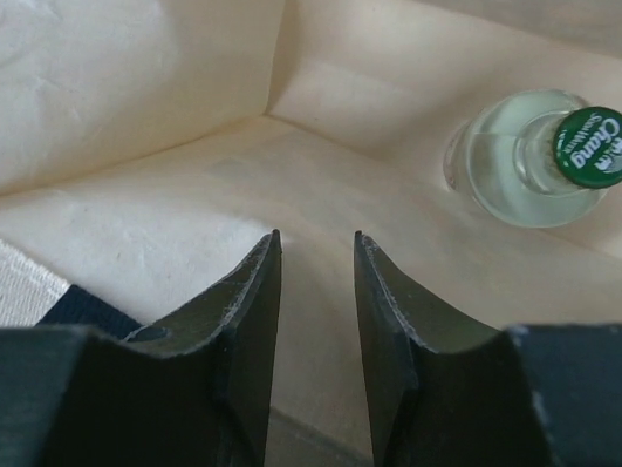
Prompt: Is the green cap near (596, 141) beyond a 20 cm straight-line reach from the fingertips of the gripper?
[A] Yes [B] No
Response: B

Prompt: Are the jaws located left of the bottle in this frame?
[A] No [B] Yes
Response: B

